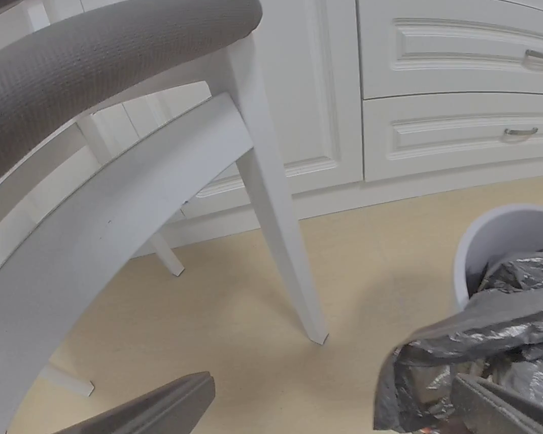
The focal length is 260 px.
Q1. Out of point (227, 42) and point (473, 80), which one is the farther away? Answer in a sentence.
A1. Point (473, 80), it's more distant.

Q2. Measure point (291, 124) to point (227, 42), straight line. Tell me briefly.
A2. About 15 inches.

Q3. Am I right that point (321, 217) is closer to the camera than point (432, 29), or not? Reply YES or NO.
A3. NO

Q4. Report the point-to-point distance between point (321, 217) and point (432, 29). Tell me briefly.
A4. 18 inches or so.

